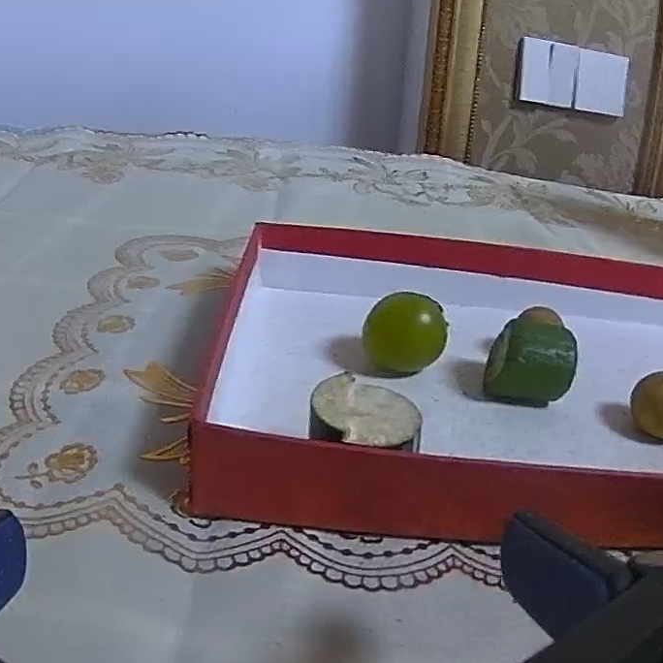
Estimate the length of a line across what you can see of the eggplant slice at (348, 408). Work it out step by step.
Physical size: about 3.5 cm
Opposite edges: (309, 402), (421, 420)
Apparent size = sqrt((421 - 309)^2 + (420 - 402)^2) = 113 px
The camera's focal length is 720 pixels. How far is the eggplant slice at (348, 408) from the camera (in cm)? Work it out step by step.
Distance = focal length * physical size / apparent size = 720 * 3.5 / 113 = 22.3 cm
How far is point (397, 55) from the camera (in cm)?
95.8
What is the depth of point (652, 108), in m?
0.92
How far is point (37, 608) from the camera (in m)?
0.17
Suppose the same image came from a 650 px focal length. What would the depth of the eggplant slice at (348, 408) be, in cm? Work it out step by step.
Distance = focal length * physical size / apparent size = 650 * 3.5 / 113 = 20.1 cm
